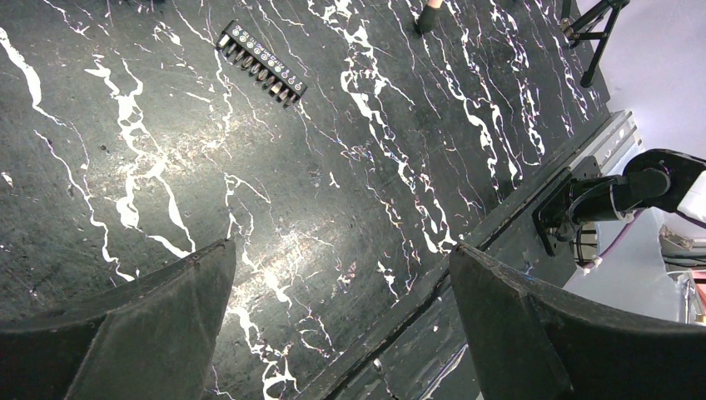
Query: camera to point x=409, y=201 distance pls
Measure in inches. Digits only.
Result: 14.5
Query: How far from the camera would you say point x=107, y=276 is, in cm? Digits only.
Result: 22.8
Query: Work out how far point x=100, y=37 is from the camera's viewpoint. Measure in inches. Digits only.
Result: 9.4
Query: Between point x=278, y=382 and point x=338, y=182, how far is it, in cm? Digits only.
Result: 17.2
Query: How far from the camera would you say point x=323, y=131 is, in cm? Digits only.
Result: 32.3
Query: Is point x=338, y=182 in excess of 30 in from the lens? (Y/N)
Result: N
